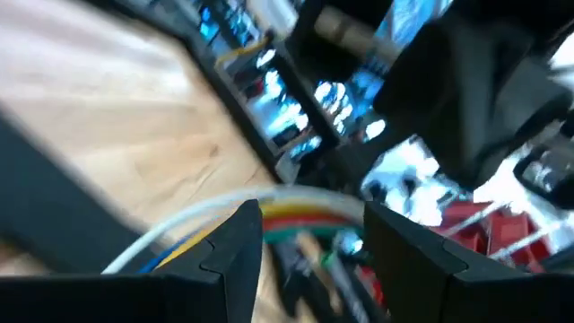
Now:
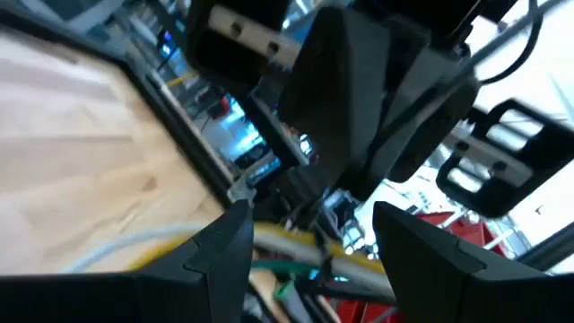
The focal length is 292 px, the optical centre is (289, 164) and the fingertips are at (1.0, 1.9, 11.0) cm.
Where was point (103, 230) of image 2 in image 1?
[186, 186]
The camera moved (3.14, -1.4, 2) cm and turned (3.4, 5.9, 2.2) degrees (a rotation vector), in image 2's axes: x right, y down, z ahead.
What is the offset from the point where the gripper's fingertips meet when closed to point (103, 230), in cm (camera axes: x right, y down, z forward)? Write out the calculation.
Match in image 1: (186, 186)
Lens distortion: small
Without the rotation = (186, 186) rotated by (-3.4, -5.9, -2.2) degrees = (151, 210)
Shift in x = 151 - 103 = 48 px
Pixels from centre = 151 - 289 = -138 px
Depth = (focal length · move right - pixels from centre · move ahead) / shift = (292 · 3.14 - (-138) · 2) / 48 = (916.88 - (-276)) / 48 = 1192.88 / 48 = 24.9 cm
Right of the camera ≈ -16.1 cm
Down from the camera ≈ 5.7 cm
From the fingertips = (right, down, depth) - fingertips = (-16.1, 5.7, 24.9) - (1.0, 1.9, 11.0) = (-17.1, 3.8, 13.9) cm
Between the fingers? no
